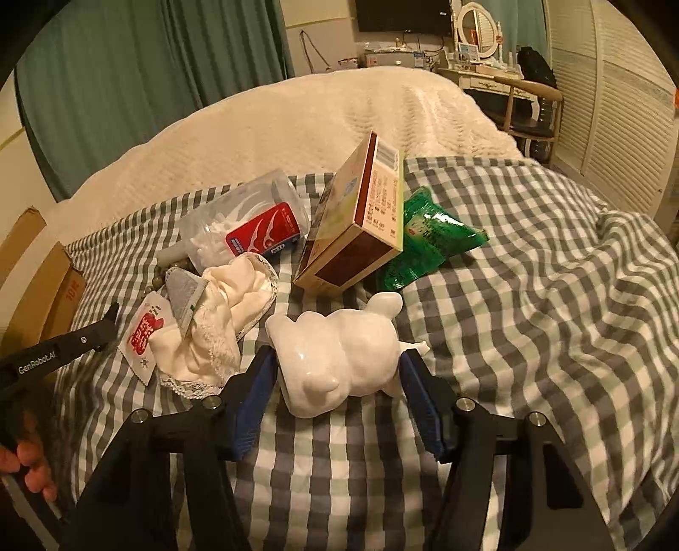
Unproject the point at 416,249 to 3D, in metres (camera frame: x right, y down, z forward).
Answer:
(0.046, -0.021, 0.152)

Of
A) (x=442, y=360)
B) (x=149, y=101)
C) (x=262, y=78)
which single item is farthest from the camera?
(x=262, y=78)

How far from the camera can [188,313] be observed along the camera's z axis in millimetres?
125

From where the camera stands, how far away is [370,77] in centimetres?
38.6

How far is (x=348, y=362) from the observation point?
0.109m

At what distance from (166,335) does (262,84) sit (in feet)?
7.258

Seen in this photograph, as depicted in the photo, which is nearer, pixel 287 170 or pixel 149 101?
pixel 287 170

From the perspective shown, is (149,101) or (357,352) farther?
(149,101)

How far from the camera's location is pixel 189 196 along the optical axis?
25.2 centimetres

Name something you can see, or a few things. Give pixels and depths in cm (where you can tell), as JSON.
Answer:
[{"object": "checked cloth", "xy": [531, 297], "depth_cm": 12.6}, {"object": "white lace cloth", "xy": [229, 310]}, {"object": "green packet", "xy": [429, 237], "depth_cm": 14.9}, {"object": "tilted medicine box", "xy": [357, 225], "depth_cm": 11.7}, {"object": "glossy white figurine", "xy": [340, 360], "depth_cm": 10.9}]

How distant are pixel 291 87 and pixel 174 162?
0.836ft

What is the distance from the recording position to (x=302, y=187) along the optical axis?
0.234m

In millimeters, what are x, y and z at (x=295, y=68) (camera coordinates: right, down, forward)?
(-333, -1632, 1470)

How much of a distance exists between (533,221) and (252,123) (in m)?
0.378

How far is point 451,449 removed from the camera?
0.197 feet

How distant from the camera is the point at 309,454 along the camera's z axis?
0.104m

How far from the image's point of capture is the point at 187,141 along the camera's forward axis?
0.325 m

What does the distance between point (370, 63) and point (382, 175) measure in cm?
170.4
